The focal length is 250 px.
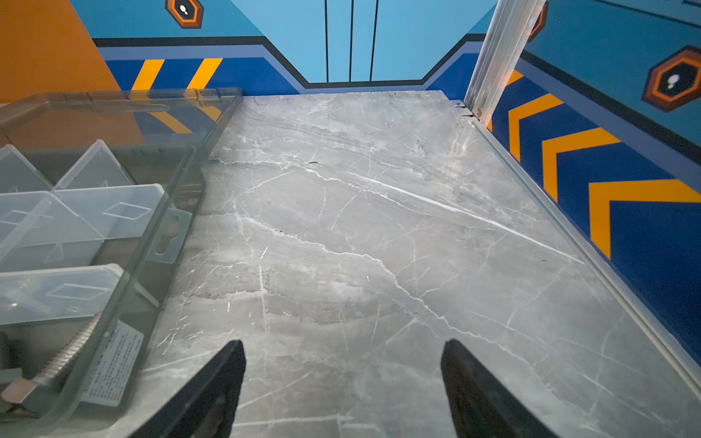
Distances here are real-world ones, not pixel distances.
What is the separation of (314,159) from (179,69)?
26.5 centimetres

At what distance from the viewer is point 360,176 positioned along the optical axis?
0.281 metres

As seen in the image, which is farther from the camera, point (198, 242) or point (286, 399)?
point (198, 242)

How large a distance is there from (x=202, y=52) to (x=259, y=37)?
0.088 metres

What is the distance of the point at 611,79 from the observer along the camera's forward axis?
0.843 ft

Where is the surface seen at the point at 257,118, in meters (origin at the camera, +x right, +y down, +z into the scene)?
(-0.124, -0.128, 0.358)

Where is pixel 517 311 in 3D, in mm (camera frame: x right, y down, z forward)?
(132, 70, 185)

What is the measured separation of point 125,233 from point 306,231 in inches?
6.11

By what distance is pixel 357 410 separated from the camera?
0.145 m

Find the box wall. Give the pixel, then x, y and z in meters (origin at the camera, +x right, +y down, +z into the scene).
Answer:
(169,234), at (-0.120, 0.015, 0.171)

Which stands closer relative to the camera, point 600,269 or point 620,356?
point 620,356

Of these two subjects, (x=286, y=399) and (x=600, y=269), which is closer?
(x=286, y=399)

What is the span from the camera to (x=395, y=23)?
1.195 ft

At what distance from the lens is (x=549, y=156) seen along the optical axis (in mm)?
330

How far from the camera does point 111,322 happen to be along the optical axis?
130mm

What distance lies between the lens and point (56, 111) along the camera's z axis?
0.357 metres

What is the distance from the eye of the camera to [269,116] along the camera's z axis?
36.3 centimetres

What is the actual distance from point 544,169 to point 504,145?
87mm
